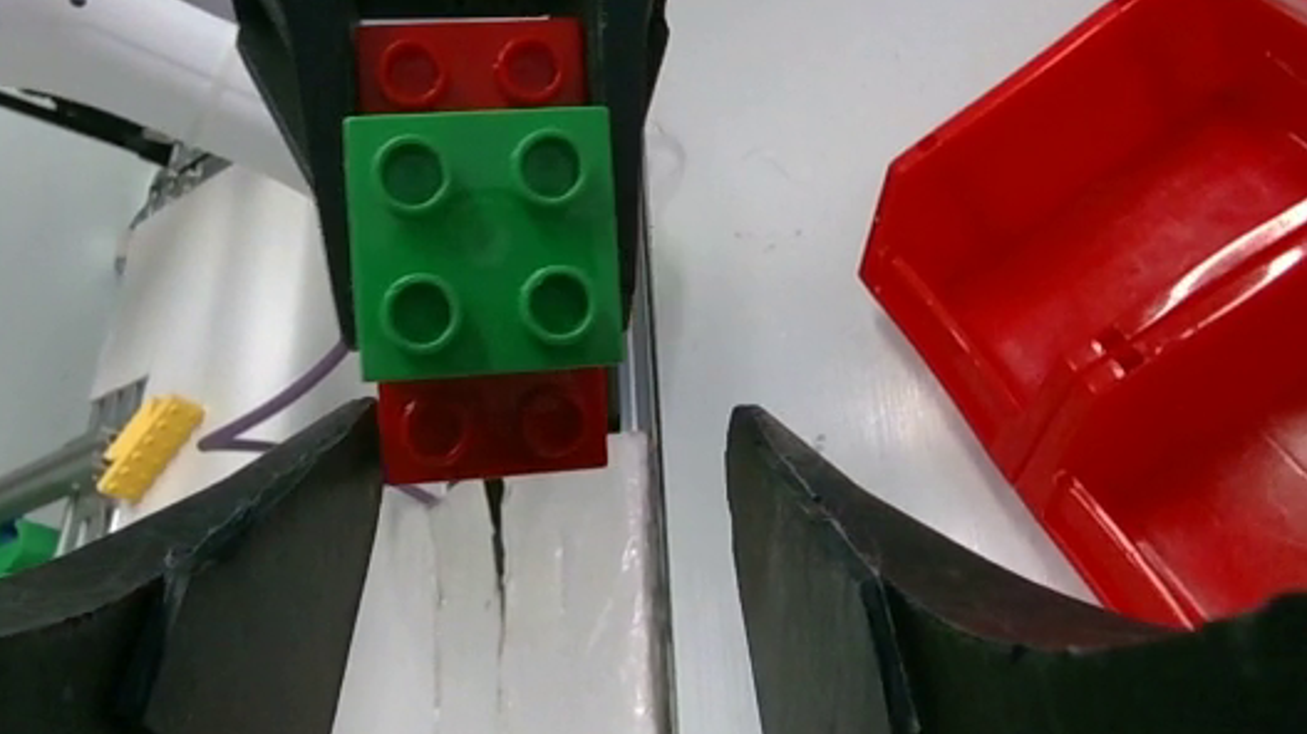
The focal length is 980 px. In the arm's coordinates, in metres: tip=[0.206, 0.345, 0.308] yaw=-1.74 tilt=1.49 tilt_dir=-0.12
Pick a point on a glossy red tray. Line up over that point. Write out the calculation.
Glossy red tray: pixel (1117, 254)
Spot straight below the gripper: (1034, 728)
Offset right in the image ~ 0.078 m
Offset up in the image ~ 0.176 m
Image right, in the arm's axes = (cos(yaw), sin(yaw)) = (cos(-1.74), sin(-1.74)) = (-0.168, -0.986)
Image up, in the arm's axes = (-sin(yaw), cos(yaw)) = (0.986, -0.168)
Move = offset right * image right + offset up * image up = 0.078 * (-0.168, -0.986) + 0.176 * (0.986, -0.168) = (0.160, -0.106) m
Target = tip + move = (0.206, 0.345) + (0.160, -0.106) = (0.366, 0.239) m
Distance to move = sqrt(0.160**2 + (-0.106)**2) = 0.192 m
Lined up to begin with (within 0.02 m)? 0.192 >= 0.02, so no
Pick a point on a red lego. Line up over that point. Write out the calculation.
Red lego: pixel (487, 427)
Spot straight below the gripper: (1034, 728)
Offset right in the image ~ 0.003 m
Offset up in the image ~ -0.010 m, after correcting for the viewing angle (in raw pixels, the point is above the landing spot)
Image right, in the arm's axes = (cos(yaw), sin(yaw)) = (cos(-1.74), sin(-1.74)) = (-0.168, -0.986)
Image up, in the arm's axes = (-sin(yaw), cos(yaw)) = (0.986, -0.168)
Move = offset right * image right + offset up * image up = 0.003 * (-0.168, -0.986) + (-0.010) * (0.986, -0.168) = (-0.010, -0.001) m
Target = tip + move = (0.206, 0.345) + (-0.010, -0.001) = (0.196, 0.344) m
Distance to move = sqrt((-0.010)**2 + (-0.001)**2) = 0.010 m
Lined up to begin with (within 0.02 m)? 0.010 < 0.02, so yes
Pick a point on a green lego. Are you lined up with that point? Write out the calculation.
Green lego: pixel (482, 216)
Spot straight below the gripper: (1034, 728)
Offset right in the image ~ 0.019 m, after correcting for the viewing angle (in raw pixels, the point is left of the landing spot)
Offset up in the image ~ 0.004 m
Image right, in the arm's axes = (cos(yaw), sin(yaw)) = (cos(-1.74), sin(-1.74)) = (-0.168, -0.986)
Image up, in the arm's axes = (-sin(yaw), cos(yaw)) = (0.986, -0.168)
Move = offset right * image right + offset up * image up = 0.019 * (-0.168, -0.986) + 0.004 * (0.986, -0.168) = (0.001, -0.019) m
Target = tip + move = (0.206, 0.345) + (0.001, -0.019) = (0.207, 0.326) m
Distance to move = sqrt(0.001**2 + (-0.019)**2) = 0.019 m
Lined up (within 0.02 m)? 0.019 < 0.02, so yes
